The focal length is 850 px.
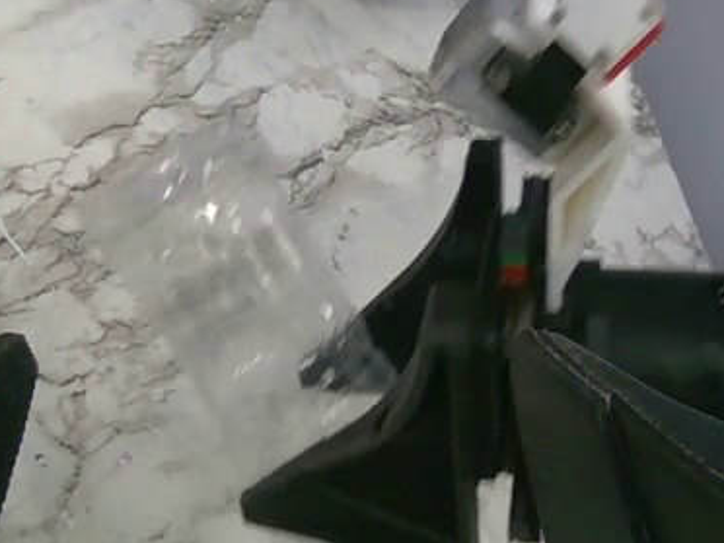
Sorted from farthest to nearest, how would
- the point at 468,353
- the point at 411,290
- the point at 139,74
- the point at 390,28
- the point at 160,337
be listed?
1. the point at 390,28
2. the point at 139,74
3. the point at 160,337
4. the point at 411,290
5. the point at 468,353

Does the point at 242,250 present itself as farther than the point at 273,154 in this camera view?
No

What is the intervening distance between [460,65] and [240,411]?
256 millimetres

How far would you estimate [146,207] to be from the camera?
16.06 inches

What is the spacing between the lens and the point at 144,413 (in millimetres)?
381

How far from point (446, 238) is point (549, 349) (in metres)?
0.148

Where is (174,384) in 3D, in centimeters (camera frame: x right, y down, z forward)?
(-8.9, 5.3, 39.4)

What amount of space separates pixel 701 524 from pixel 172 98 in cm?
39.0

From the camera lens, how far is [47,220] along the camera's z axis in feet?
1.227

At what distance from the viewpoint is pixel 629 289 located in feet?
0.784

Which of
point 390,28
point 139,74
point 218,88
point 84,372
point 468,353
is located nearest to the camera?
point 468,353

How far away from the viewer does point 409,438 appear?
0.751 ft

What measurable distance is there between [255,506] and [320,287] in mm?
199

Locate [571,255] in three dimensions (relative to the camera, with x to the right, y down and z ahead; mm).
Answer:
(54, -4, 224)

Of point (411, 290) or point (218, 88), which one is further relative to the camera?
point (218, 88)

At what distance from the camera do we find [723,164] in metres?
0.755

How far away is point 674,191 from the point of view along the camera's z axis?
73.5 cm

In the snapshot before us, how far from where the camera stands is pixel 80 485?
35.5 cm

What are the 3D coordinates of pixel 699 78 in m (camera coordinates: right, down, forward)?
(0.294, -0.169, 0.751)

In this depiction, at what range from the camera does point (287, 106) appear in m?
0.483

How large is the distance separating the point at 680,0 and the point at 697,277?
583 mm

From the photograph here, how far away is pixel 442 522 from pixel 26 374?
14.1 centimetres

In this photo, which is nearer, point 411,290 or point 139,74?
point 411,290
